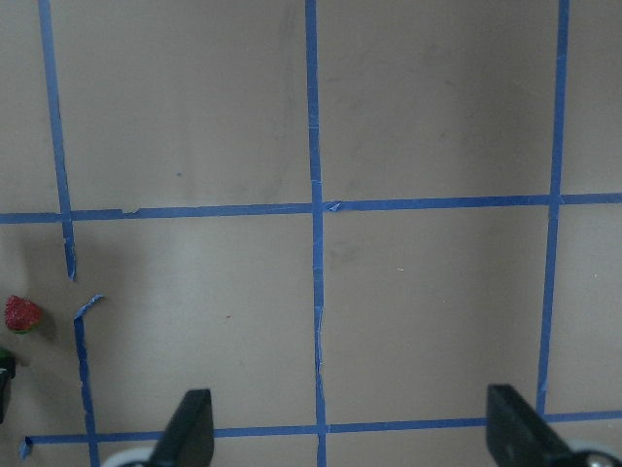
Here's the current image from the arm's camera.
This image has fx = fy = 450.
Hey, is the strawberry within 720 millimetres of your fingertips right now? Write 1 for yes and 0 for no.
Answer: 1
